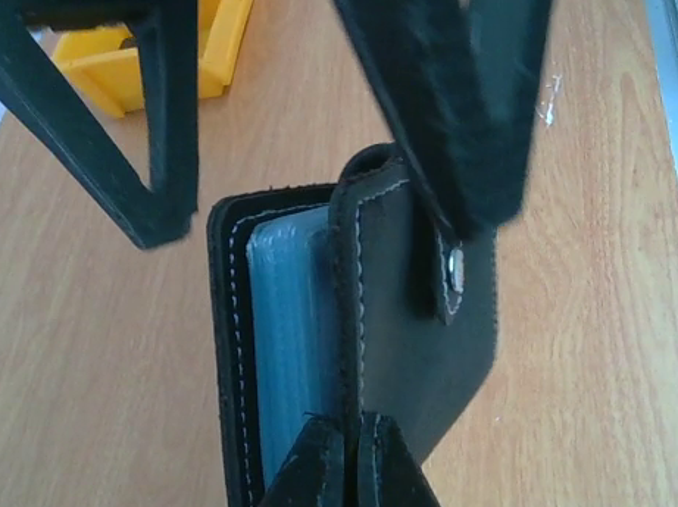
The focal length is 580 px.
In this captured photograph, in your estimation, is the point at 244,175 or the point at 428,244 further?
the point at 244,175

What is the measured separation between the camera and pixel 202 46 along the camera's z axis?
599mm

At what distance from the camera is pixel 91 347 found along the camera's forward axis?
1.561 ft

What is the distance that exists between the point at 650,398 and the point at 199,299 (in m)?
0.319

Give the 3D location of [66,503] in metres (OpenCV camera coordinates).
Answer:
(-0.196, 0.180, 0.417)

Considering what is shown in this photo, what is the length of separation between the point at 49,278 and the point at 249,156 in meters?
0.219

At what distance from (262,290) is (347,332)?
0.016m

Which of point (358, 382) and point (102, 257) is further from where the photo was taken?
point (102, 257)

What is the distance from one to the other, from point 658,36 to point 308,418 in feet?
1.429

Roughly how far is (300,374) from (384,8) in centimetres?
5.8

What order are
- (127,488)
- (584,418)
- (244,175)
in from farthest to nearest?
(244,175) → (127,488) → (584,418)

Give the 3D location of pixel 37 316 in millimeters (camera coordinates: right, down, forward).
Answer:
(-270, 56, 517)

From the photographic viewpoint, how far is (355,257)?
0.090m

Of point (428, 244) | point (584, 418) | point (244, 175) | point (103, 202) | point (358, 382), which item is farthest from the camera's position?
point (244, 175)

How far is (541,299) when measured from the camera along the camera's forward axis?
35.5cm

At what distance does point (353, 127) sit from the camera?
0.479 m

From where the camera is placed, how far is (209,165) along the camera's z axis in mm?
522

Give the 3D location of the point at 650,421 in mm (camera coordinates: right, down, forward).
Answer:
(167, 90, 304)

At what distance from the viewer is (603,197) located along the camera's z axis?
370 millimetres

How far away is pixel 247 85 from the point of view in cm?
55.3

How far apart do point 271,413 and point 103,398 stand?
1.299 ft

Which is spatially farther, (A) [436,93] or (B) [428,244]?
(B) [428,244]

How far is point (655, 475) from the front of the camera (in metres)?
0.293
